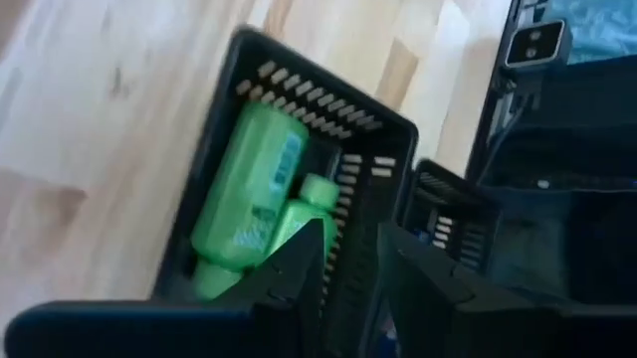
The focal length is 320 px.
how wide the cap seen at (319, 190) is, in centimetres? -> Looks like 2 cm.
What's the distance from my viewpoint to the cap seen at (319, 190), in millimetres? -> The depth is 182 mm.
